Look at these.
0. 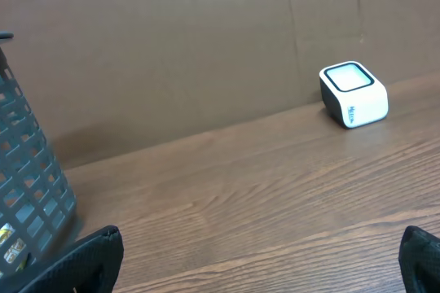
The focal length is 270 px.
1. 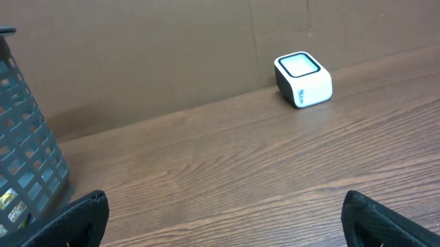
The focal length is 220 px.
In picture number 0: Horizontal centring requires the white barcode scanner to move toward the left.
